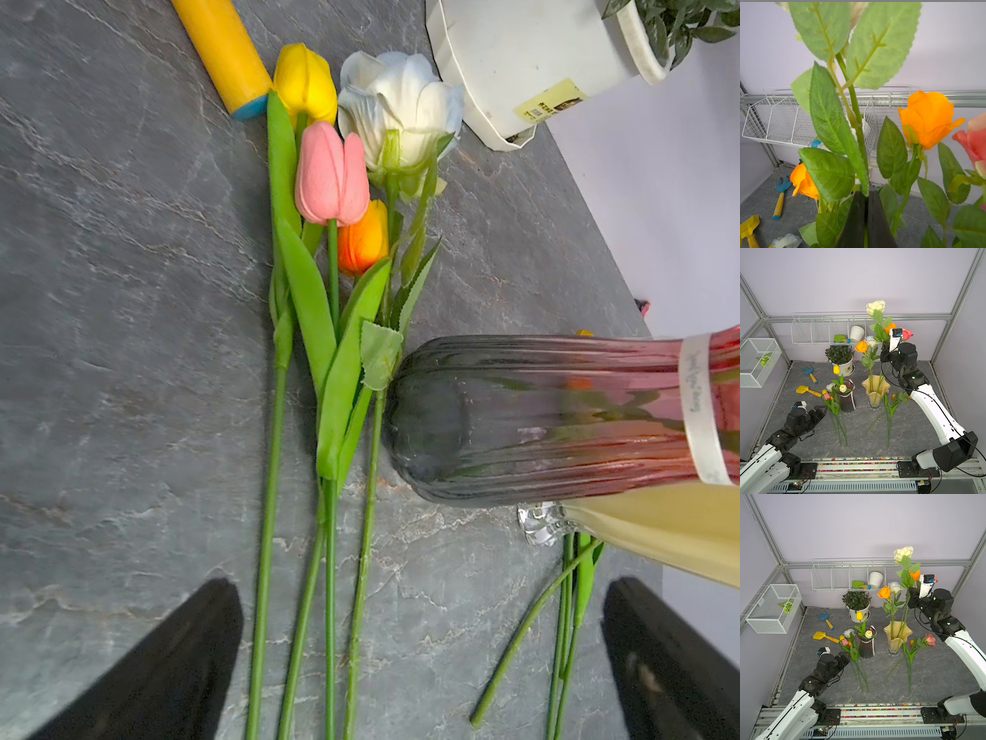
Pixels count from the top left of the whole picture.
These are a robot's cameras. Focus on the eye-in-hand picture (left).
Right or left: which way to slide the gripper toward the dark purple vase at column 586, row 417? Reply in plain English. I'd say right.
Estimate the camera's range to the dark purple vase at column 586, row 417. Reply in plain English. 19.4 cm, roughly.
